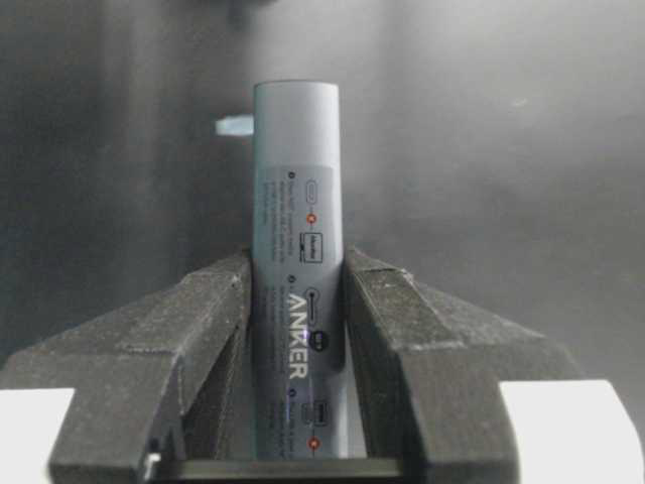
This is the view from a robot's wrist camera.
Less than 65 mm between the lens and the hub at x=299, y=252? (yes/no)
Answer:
No.
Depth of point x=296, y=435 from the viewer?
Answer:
145 mm.
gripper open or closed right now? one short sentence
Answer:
It's partly open, with the jaws on either side of the silver device.
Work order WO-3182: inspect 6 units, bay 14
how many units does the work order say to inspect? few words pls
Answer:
6 units
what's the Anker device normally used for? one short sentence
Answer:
It's normally used to connect things like a monitor to a computer.
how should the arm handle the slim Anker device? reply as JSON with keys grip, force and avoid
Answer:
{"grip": "by the long sides", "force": "light to moderate", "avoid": "dropping, bending or scratching it"}
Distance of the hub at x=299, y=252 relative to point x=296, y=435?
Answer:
41 mm.
